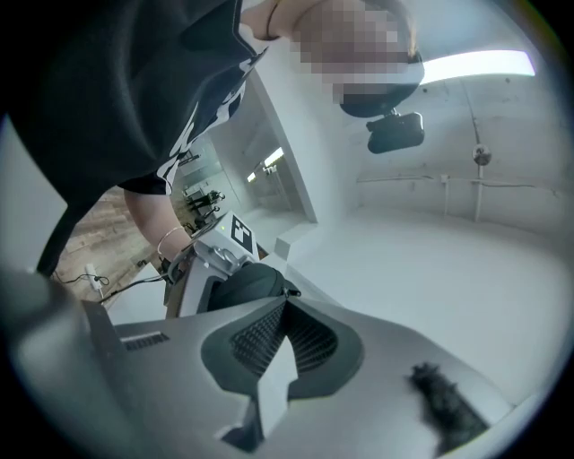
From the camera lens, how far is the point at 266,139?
3992 mm

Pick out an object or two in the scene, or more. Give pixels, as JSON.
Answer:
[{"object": "case", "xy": [247, 282]}]

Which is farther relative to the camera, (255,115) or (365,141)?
(255,115)

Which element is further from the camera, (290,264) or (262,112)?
(262,112)

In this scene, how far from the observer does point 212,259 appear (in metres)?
0.142

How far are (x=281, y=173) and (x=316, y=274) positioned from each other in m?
3.511

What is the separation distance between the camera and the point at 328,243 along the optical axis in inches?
66.19

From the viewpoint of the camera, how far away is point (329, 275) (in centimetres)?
120.2

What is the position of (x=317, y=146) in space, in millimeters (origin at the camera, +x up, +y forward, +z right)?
(1110, 1630, 390)

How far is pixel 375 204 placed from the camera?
1.944 meters

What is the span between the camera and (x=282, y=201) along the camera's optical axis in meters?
4.740

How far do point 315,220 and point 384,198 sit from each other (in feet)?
3.672

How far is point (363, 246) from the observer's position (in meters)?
1.333

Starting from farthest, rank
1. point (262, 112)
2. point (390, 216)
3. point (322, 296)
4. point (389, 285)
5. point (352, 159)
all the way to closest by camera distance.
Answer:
point (262, 112) > point (352, 159) > point (390, 216) > point (322, 296) > point (389, 285)

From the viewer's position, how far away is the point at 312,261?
4.955 feet

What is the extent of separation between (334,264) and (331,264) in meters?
0.039

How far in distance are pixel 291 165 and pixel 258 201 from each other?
6.147 m

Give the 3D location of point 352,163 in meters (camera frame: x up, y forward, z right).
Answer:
(1.065, 1.951, 1.038)
